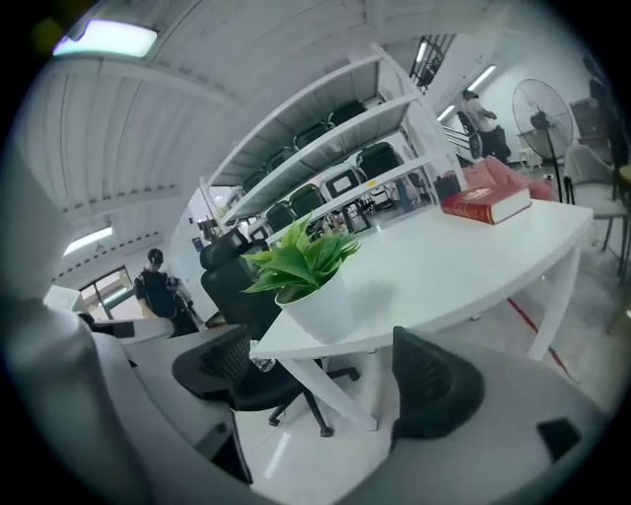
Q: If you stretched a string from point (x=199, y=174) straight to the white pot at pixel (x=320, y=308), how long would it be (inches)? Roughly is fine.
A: 134 inches
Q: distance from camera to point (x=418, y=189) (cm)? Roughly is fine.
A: 323 centimeters
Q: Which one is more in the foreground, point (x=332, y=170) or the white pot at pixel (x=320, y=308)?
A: the white pot at pixel (x=320, y=308)
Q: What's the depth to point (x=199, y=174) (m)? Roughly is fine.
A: 2.23 meters
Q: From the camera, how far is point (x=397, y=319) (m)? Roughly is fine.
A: 0.19 meters
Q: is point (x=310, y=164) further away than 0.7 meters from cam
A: yes
